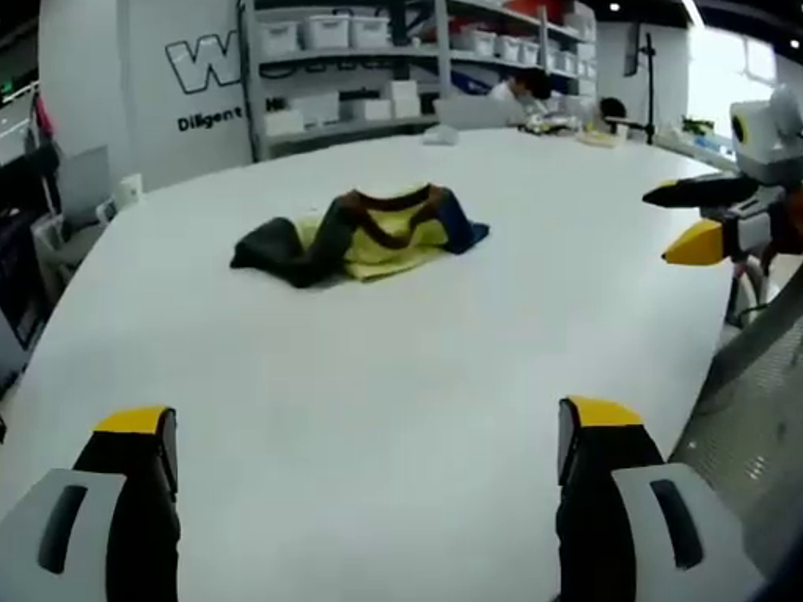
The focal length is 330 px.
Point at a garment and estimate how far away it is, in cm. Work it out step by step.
Position in the image: (368, 238)
Edge pixels: (236, 250), (470, 221)
Size in pixels = sqrt((470 - 236)^2 + (250 - 221)^2) = 236 px
Actual size ≈ 30.2 cm
Distance = focal length * actual size / size in pixels = 330 * 30.2 / 236 = 42.2 cm
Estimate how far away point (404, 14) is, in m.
2.596
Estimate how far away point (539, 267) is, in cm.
36.4
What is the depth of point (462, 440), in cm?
18.8
